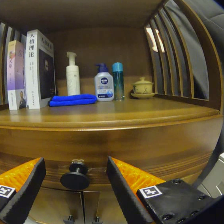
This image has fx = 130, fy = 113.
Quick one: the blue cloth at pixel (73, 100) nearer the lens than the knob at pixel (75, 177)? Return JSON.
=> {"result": false}
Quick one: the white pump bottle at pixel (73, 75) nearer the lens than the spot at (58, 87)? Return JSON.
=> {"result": true}
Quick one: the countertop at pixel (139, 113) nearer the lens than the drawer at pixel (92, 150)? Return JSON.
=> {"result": false}
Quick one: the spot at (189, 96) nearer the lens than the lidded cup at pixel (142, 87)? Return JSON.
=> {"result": true}
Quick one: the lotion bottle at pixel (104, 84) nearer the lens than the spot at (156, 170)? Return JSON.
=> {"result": false}
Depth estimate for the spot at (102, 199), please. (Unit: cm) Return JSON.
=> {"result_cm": 18.3}
